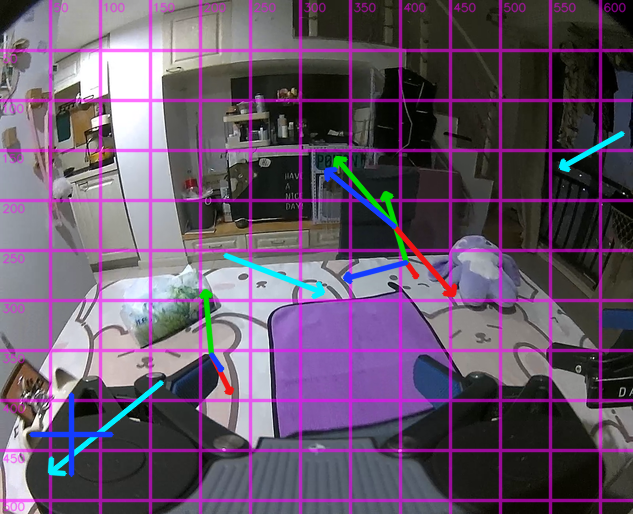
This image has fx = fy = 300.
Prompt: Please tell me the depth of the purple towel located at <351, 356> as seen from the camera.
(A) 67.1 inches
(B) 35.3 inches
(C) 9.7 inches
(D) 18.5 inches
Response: (D)

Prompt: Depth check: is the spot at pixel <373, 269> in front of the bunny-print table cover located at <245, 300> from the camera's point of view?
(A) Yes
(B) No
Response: (B)

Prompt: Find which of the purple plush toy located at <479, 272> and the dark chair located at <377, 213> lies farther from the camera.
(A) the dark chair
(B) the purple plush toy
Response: (A)

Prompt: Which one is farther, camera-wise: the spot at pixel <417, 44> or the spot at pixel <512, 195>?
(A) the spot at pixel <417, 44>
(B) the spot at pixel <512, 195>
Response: (B)

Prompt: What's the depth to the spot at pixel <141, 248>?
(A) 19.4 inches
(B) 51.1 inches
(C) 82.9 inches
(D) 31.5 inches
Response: (C)

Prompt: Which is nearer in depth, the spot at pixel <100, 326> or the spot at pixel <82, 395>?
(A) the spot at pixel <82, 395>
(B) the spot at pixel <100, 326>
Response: (A)

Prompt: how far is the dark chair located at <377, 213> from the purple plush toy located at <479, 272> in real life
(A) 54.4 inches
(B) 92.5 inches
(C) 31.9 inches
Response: (C)

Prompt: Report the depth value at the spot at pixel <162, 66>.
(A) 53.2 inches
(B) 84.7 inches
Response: (A)

